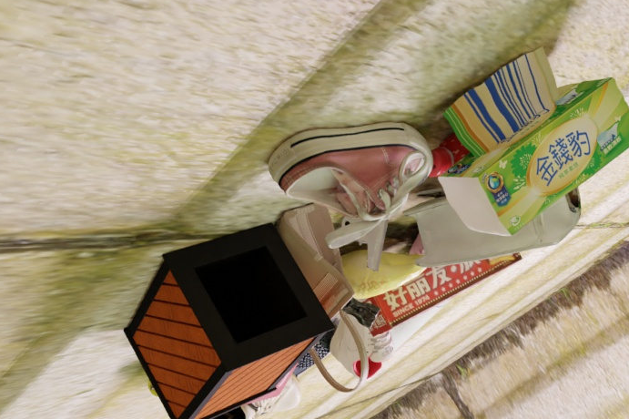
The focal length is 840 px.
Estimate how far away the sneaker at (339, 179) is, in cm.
84.8
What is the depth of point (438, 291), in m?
1.23
